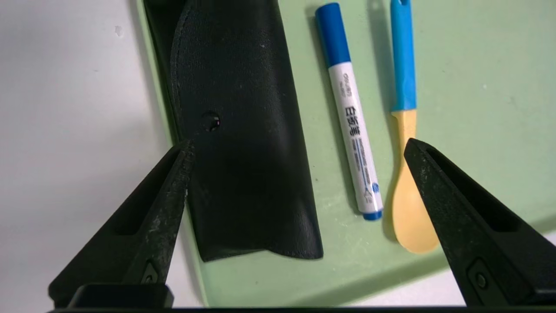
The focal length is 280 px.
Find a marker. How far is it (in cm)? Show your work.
Position in the image: (327, 14)
Endpoints: (338, 114), (361, 109)
Size in pixels = sqrt((361 - 338)**2 + (114 - 109)**2) = 24 px
Actual size ~ 1.6 cm
Distance = focal length * actual size / size in pixels = 280 * 1.6 / 24 = 18.7 cm
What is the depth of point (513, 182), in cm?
23.7
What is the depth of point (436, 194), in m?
0.096
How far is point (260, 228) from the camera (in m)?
0.156
